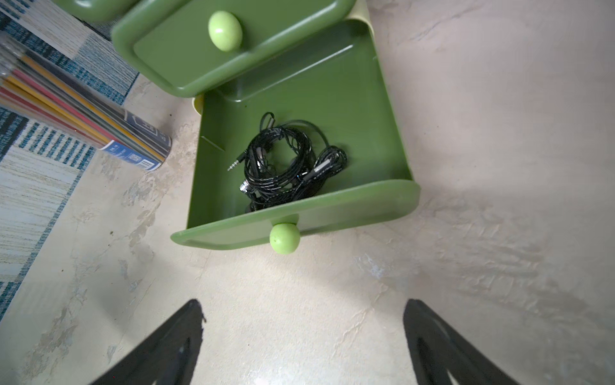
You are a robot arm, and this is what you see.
Estimate how far from the lens the spot at (111, 280) is.
Answer:
0.314 meters
Depth reading at the spot at (120, 353)?
Answer:
0.258 meters
Camera-to-spot at (276, 217) range?
Answer:
0.150 meters
Camera distance of the spot at (230, 331)?
Answer:
0.208 meters
Which object lies further away from the lens, the spot at (105, 209) or the spot at (260, 128)?
Answer:
the spot at (105, 209)
Estimate the distance between the camera and the spot at (532, 229).
Answer:
0.141 meters
